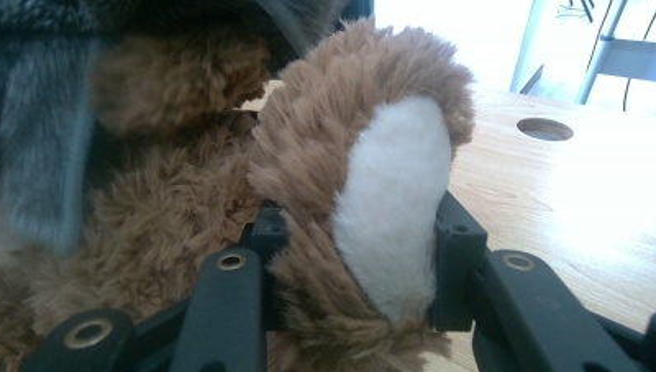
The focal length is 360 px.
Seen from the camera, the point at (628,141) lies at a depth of 33.1 cm.
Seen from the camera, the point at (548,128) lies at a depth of 35.7 cm.
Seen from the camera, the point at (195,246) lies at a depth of 9.2 cm.
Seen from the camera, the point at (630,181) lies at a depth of 28.2 cm.
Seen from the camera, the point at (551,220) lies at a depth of 24.8 cm.
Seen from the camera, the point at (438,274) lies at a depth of 7.7 cm.
